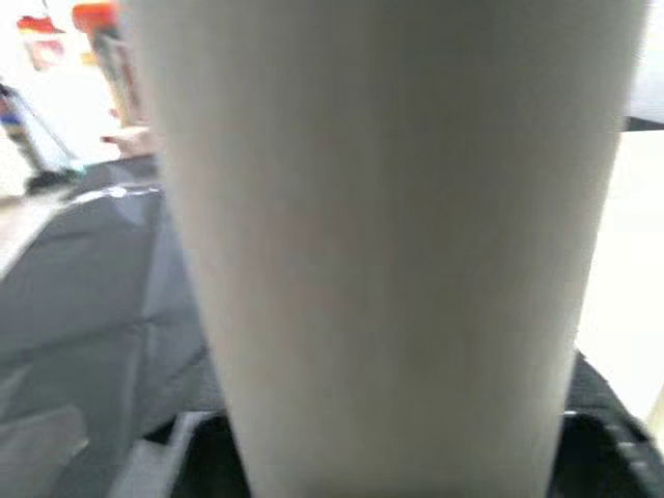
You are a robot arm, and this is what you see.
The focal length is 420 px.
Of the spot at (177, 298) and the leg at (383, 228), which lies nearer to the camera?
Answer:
leg at (383, 228)
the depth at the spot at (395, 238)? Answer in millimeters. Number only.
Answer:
44
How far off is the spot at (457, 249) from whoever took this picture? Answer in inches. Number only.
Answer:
1.7
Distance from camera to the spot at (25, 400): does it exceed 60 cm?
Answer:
No
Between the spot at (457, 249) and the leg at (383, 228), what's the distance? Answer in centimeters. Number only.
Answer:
0.8
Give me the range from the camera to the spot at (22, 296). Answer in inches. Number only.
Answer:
14.3
